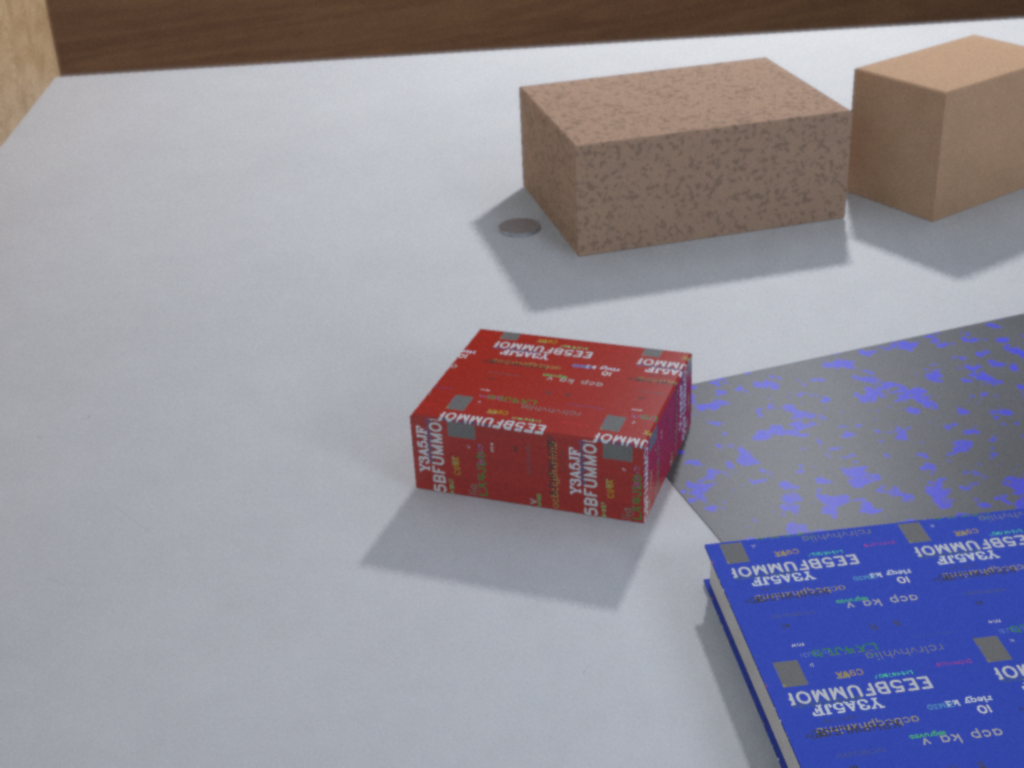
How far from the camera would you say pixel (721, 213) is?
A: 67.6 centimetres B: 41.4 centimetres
A
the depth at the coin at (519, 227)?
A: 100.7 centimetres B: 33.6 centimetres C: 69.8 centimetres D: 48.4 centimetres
C
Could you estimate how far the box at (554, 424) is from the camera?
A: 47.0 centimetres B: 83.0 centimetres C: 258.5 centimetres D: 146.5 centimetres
A
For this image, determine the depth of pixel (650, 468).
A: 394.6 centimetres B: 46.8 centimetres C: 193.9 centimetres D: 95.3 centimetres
B
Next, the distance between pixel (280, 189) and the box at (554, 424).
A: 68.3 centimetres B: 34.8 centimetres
B
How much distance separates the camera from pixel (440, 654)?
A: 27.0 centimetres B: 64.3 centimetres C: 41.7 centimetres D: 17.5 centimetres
C
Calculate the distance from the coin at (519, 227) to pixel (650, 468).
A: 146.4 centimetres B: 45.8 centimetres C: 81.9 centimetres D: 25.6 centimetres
D
